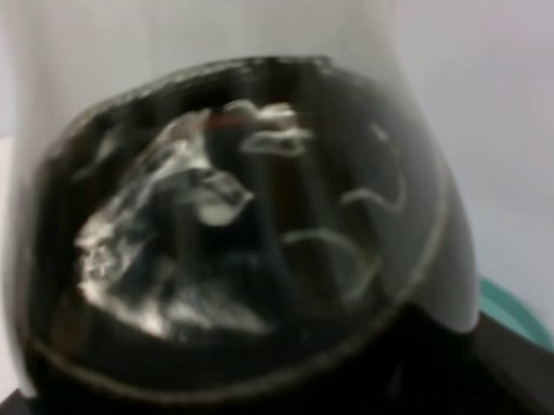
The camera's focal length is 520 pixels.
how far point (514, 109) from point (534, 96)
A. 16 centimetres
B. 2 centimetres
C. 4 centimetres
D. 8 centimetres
B.

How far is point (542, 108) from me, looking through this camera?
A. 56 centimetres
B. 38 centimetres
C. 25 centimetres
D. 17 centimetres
B.

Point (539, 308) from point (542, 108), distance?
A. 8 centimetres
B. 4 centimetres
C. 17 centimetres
C.

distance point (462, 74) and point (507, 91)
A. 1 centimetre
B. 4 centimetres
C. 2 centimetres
B.

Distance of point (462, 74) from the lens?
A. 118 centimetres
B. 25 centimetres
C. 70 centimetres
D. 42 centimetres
D.

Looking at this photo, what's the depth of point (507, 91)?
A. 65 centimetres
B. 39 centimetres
B.

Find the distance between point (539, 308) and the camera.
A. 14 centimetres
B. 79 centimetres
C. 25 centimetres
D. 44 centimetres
D.

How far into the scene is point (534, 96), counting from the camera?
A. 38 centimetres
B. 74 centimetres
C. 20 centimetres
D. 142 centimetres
A.

